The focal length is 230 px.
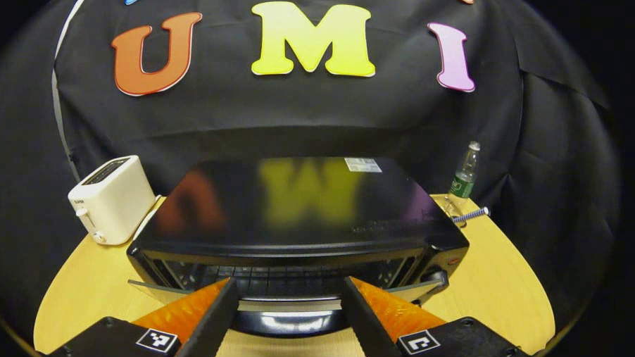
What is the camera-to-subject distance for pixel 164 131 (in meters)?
0.517

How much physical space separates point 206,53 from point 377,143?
1.818 ft

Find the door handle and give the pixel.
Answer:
(289, 322)

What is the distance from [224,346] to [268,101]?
58.6cm

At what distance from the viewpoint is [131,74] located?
41.8 centimetres

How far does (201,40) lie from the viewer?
435mm

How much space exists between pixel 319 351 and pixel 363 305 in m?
0.185

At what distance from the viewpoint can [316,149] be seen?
61.1 cm

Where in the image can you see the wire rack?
(285, 280)

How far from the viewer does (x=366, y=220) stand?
0.614 feet

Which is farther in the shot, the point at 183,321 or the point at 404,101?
the point at 404,101

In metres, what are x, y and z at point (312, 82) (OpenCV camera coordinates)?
(-0.007, -0.286, 0.537)

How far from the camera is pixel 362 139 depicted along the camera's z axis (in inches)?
24.21

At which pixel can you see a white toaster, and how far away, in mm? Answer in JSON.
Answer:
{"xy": [110, 198], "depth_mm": 306}

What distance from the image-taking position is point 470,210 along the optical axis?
0.482 meters

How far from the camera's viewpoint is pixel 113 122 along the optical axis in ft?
1.496

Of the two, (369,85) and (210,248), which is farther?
(369,85)

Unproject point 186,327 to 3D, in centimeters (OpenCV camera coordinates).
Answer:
(-5.9, 7.7, 6.8)

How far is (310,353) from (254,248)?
19.0 centimetres

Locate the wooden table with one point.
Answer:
[503, 291]

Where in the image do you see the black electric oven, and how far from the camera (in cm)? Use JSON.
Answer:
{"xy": [298, 208], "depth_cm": 20.0}

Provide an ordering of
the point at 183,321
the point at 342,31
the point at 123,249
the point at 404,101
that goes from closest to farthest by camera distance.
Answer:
the point at 183,321, the point at 123,249, the point at 342,31, the point at 404,101
